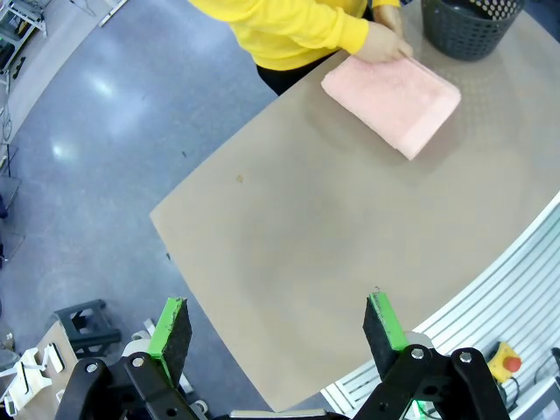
Determine the distance from the spot at (457, 62) to the spot at (172, 217). Measure in centimeters. Answer in JSON.
Answer: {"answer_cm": 80.7}
If you measured from the camera, would the spot at (316, 21) or the spot at (457, 62) be closer? Answer in JSON.
Answer: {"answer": "spot at (316, 21)"}
How far away does the towel at (394, 101) sit from the point where this was shot? Measure in centimeters. Answer in JSON.
Answer: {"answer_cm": 59.0}
From the camera, how far is the spot at (98, 204)? Measure in centimeters. Answer in JSON.
Answer: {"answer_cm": 199.2}
